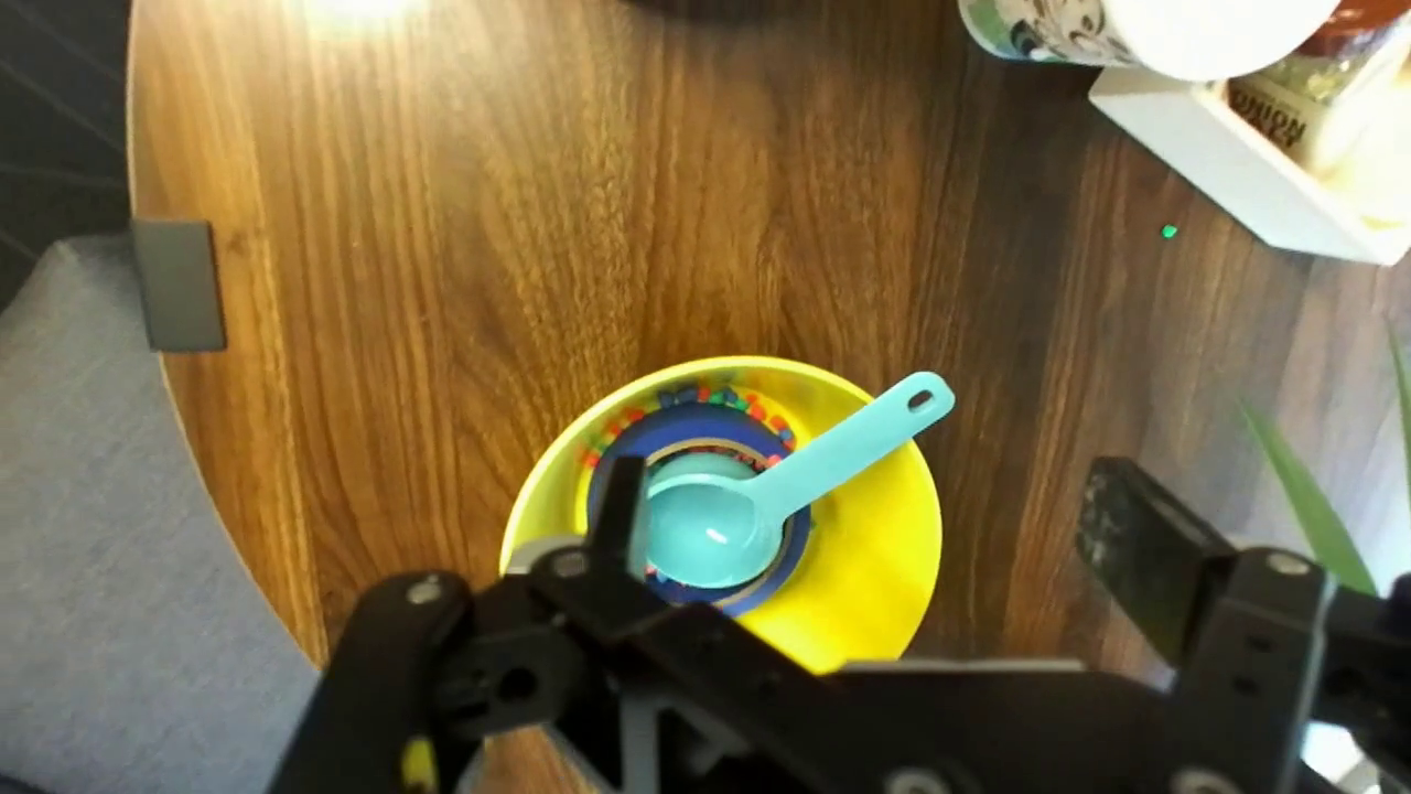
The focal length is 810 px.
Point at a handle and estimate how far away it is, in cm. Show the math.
Location: (913, 404)
Opposite edges: (756, 506), (946, 384)
Size in the image = √((946 - 756)² + (506 - 384)²) = 226 px
Actual size ≈ 8.7 cm
Distance = focal length · actual size / size in the image = 810 · 8.7 / 226 = 31.2 cm
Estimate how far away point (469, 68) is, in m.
0.307
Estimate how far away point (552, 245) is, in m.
0.333
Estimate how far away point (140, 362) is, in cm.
92.9
